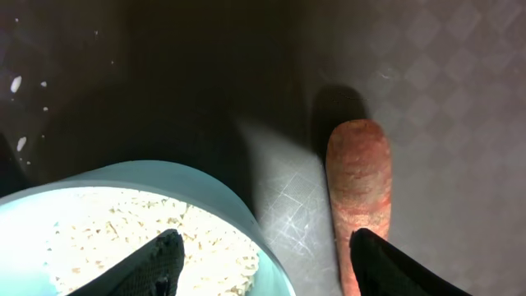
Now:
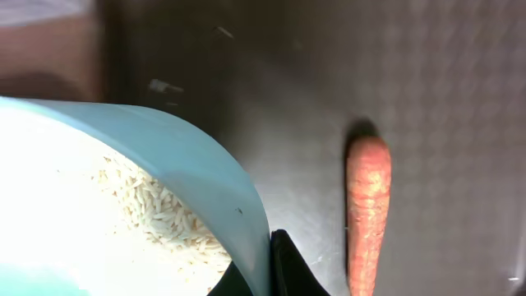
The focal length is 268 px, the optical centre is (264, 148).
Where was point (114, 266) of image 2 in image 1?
out of view
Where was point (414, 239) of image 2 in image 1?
[427, 240]
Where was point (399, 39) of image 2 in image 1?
out of view
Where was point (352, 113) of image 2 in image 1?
[325, 81]
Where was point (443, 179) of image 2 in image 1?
[467, 159]
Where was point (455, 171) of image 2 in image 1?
[485, 146]
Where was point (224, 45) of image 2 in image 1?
out of view
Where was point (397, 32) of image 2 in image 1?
out of view
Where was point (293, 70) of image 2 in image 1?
[221, 23]
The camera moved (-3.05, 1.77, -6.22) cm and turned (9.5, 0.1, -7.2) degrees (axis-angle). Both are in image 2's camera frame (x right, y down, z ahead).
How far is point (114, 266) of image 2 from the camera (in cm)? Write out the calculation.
Same point in image 1: out of view, so can't triangulate
Estimated depth: about 12.7 cm
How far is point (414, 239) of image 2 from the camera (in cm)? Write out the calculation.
Same point in image 1: (427, 240)
Lens distortion: small
Corrected for the turn = (427, 240) rotated by (-9.5, -0.1, 7.2) degrees = (423, 315)
Disparity in y = 315 - 239 = 76 px
Pixels from centre = 315 - 148 = 167 px
Depth = (focal length * move down - pixels from centre * move ahead) / disparity = (268 * 1.77 - 167 * (-6.22)) / 76 = (474.36 - (-1038.74)) / 76 = 1513.1 / 76 = 19.9 cm
